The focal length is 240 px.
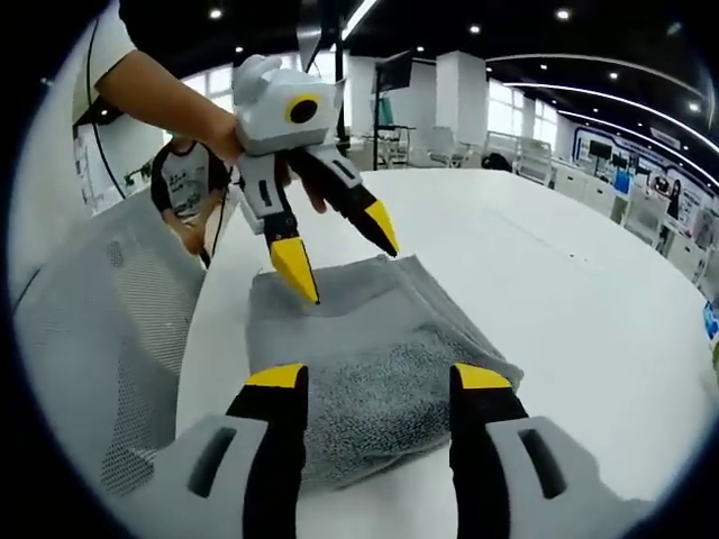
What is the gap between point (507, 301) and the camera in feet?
0.83

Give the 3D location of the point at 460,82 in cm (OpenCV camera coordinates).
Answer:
(154.8, -322.2, 307.7)

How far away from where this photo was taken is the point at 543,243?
37.9 cm

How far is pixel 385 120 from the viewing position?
68.15 inches

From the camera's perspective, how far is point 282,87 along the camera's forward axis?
124mm

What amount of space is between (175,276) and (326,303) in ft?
0.74

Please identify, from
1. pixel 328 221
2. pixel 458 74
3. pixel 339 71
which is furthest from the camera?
pixel 458 74

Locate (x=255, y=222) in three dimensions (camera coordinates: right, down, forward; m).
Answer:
(-0.088, -0.031, 0.161)

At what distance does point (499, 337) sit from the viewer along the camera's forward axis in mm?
210

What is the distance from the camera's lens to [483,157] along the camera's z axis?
2.43 metres

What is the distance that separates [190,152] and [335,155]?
1.26 meters

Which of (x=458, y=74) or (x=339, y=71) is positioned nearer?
(x=339, y=71)

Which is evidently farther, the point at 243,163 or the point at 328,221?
the point at 328,221

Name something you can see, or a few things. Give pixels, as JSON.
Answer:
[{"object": "towel", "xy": [371, 359]}]

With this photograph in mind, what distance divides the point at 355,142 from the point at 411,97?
2847 mm

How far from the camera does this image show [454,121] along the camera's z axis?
11.441ft

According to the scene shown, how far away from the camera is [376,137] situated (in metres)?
1.86

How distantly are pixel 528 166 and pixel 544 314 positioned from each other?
2.88 m
